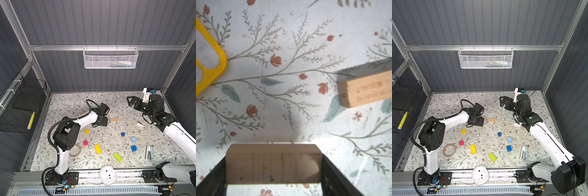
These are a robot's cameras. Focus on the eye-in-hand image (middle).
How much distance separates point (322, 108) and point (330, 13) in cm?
8.9

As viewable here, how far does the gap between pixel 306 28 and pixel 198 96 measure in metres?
0.124

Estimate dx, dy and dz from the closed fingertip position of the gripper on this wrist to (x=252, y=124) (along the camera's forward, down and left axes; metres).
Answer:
(0.018, -0.025, 0.026)

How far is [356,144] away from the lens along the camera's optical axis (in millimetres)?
140

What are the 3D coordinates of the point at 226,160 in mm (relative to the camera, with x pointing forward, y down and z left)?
(75, 44, 50)

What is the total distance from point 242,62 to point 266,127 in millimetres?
67

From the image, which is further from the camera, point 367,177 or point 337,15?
point 367,177

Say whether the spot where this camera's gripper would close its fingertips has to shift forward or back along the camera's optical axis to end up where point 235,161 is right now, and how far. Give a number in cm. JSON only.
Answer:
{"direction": "back", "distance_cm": 1.7}

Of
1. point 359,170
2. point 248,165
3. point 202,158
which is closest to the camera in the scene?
point 248,165

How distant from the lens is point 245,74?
0.103 m

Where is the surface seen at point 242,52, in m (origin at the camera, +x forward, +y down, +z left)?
(0.100, -0.041, 0.050)

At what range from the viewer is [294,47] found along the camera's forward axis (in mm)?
112

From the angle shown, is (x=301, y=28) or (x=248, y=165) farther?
(x=301, y=28)

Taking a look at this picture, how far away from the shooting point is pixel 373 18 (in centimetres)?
12.7

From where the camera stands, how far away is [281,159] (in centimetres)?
8.3

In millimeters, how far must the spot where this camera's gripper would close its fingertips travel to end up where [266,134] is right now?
29

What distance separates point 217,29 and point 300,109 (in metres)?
0.109

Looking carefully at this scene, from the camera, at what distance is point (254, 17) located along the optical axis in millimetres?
100

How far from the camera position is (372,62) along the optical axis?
13.2 cm

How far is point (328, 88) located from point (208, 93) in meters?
0.122

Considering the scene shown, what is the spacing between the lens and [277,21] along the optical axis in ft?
0.344

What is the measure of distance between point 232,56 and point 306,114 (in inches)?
3.67

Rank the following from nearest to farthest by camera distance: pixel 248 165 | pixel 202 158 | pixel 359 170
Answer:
pixel 248 165, pixel 202 158, pixel 359 170

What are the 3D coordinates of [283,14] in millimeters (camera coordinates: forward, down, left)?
(106, -75, 11)

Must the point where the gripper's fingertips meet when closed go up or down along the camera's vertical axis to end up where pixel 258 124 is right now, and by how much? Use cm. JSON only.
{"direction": "up", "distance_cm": 2.4}

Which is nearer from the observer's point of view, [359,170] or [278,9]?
[278,9]

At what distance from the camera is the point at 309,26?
0.113 metres
